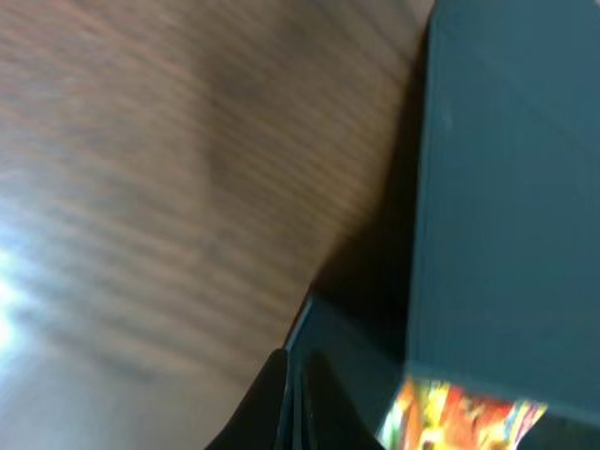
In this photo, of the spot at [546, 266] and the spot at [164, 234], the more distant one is the spot at [546, 266].
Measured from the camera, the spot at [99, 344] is eighteen centimetres away.
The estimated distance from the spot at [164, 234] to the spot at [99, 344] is six centimetres.
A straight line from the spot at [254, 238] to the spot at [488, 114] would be fourteen centimetres long.
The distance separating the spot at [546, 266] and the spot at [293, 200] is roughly fourteen centimetres.
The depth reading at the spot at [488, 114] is twenty-two centimetres.
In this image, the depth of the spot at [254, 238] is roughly twenty centimetres.
